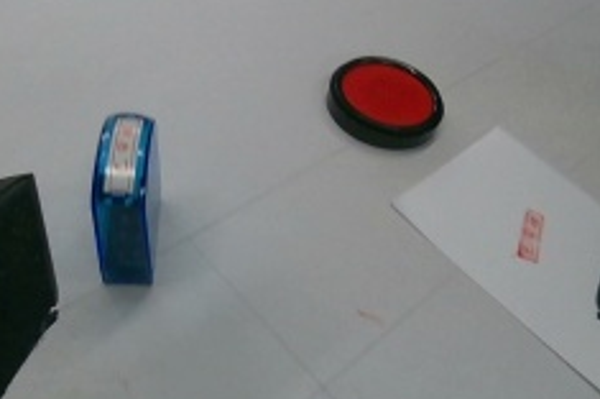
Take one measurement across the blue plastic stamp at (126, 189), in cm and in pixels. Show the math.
True size: about 6.9 cm
Endpoints: (126, 113), (126, 282)
Apparent size = 282 - 113 = 169 px
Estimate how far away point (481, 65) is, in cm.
38.1
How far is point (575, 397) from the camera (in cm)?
24.3
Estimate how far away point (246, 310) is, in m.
0.240
